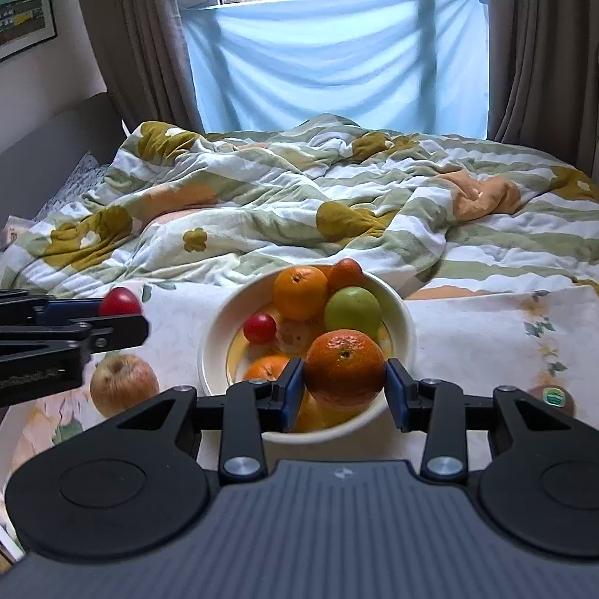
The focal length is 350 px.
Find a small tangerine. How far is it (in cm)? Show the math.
Location: (346, 274)
Edge pixels: (328, 278), (362, 270)
Apparent size = √((362 - 328)² + (278 - 270)²) = 35 px
Real size ≈ 3.4 cm
Distance = focal length · real size / apparent size = 350 · 3.4 / 35 = 34.0 cm
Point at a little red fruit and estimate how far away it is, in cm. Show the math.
Location: (259, 328)
Edge pixels: (254, 313), (265, 345)
Apparent size = √((265 - 254)² + (345 - 313)²) = 34 px
Real size ≈ 3.2 cm
Distance = focal length · real size / apparent size = 350 · 3.2 / 34 = 32.9 cm
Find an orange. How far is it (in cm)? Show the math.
Location: (344, 369)
Edge pixels: (304, 363), (385, 371)
Apparent size = √((385 - 304)² + (371 - 363)²) = 81 px
Real size ≈ 3.1 cm
Distance = focal length · real size / apparent size = 350 · 3.1 / 81 = 13.4 cm
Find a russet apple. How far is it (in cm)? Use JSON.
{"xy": [124, 385], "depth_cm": 25.0}
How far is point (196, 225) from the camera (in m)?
0.78
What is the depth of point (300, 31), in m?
1.14
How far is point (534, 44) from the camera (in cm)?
84.0
